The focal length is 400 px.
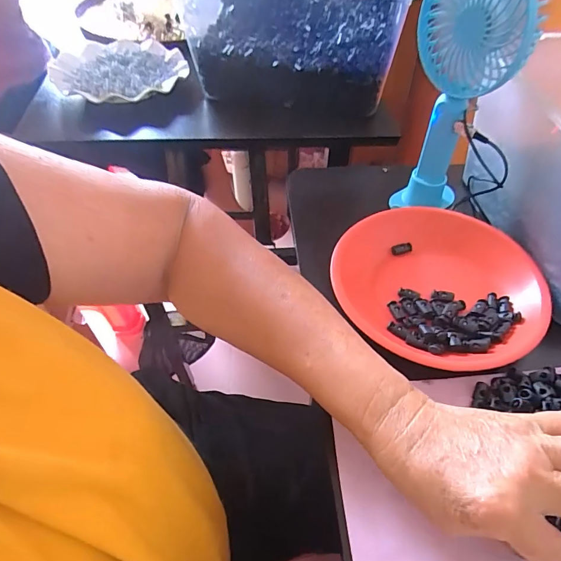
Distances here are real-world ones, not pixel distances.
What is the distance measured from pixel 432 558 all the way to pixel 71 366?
0.241 meters

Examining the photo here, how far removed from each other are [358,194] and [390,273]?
13.0cm

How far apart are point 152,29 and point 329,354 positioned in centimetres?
77.4

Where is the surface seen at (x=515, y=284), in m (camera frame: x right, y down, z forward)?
(0.226, 0.006, 0.370)

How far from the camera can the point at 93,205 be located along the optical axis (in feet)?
0.839

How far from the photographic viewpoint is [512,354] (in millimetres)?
306

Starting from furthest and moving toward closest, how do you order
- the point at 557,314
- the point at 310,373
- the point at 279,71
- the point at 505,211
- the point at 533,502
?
1. the point at 279,71
2. the point at 505,211
3. the point at 557,314
4. the point at 310,373
5. the point at 533,502

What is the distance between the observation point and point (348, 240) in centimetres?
41.2

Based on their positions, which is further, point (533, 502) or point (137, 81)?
point (137, 81)

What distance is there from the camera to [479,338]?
32.6cm

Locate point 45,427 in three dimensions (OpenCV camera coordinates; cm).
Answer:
(-9.8, 6.4, 17.3)

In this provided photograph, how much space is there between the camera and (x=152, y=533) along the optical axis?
0.201 metres

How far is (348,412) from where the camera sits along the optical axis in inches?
9.64

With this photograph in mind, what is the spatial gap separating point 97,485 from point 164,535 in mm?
59

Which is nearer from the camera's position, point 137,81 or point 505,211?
point 505,211

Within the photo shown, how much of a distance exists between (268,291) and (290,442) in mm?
209

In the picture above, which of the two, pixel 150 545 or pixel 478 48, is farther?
pixel 478 48

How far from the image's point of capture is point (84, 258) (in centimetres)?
25.7

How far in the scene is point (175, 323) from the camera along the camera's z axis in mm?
926

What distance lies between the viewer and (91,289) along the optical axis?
273 millimetres

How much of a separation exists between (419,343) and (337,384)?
0.378ft

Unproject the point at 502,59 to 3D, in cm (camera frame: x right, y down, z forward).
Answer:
(18.3, -17.5, 34.3)

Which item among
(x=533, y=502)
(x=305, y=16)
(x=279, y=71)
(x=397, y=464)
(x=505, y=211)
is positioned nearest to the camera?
(x=533, y=502)
